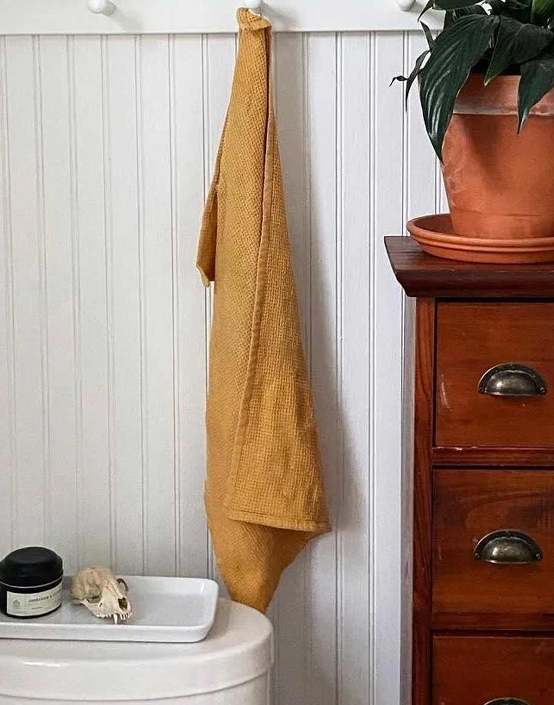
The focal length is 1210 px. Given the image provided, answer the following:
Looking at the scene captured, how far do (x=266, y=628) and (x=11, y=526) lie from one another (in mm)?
377

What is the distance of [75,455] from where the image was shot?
1.54m

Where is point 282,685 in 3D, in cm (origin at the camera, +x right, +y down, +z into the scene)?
(1, 41, 158)

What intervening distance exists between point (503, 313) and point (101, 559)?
2.15 ft

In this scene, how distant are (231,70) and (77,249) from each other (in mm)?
289

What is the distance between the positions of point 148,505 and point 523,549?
0.52 meters

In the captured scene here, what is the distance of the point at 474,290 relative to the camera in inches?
46.0

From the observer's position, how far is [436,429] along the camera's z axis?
3.98ft

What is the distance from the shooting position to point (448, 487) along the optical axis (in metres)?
1.22

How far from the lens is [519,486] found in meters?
1.22

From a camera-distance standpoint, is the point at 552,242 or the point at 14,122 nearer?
the point at 552,242

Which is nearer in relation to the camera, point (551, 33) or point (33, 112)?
point (551, 33)

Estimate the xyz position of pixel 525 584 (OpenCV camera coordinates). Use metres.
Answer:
(0.25, 0.23, 1.24)

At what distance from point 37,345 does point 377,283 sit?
0.43m

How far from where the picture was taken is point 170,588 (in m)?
1.46

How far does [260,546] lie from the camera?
1468mm

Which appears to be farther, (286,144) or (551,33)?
(286,144)

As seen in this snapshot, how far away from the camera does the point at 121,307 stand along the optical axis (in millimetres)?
1503

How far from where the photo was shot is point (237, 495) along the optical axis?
1.44m

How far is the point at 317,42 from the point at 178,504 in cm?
60

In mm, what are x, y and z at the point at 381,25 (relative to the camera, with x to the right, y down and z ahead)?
(124, -384, 1394)
